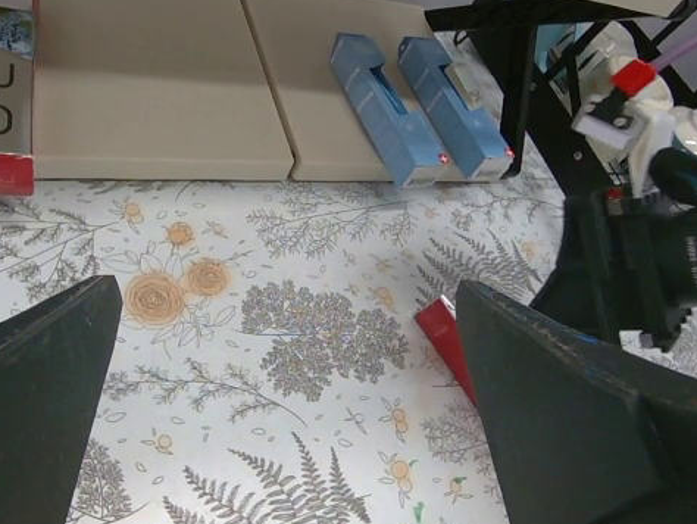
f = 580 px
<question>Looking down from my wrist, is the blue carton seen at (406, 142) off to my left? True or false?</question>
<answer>false</answer>
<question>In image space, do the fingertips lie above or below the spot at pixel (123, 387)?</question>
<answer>above</answer>
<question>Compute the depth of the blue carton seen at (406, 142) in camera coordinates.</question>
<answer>47.3 cm</answer>
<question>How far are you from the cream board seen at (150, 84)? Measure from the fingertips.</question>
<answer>34.7 cm</answer>
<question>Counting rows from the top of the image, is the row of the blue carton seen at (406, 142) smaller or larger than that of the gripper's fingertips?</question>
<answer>smaller</answer>
